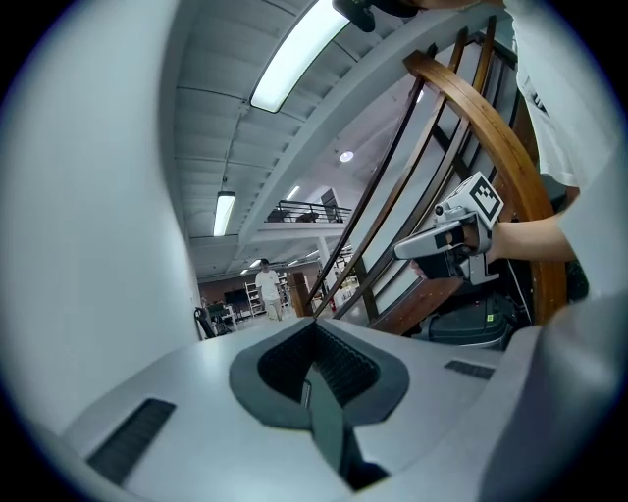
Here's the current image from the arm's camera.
* **depth offset the spot at pixel (312, 264) relative to the spot at pixel (379, 138):** 2.2 m
* **depth at the spot at pixel (336, 196):** 5.8 m
* **camera-to-spot at pixel (303, 195) distance:** 5.3 m
* **d(the spot at pixel (391, 141), the spot at pixel (312, 264)):** 5.3 m
* **the spot at pixel (294, 133) to the spot at pixel (391, 141) depth separation:** 0.5 m
* **point-to-point distance the spot at pixel (336, 196)–the spot at pixel (234, 167):** 4.8 m
* **lens-to-spot at pixel (234, 167) distance:** 1.5 m
* **the spot at pixel (294, 133) to the spot at pixel (379, 138) dist:** 3.9 m
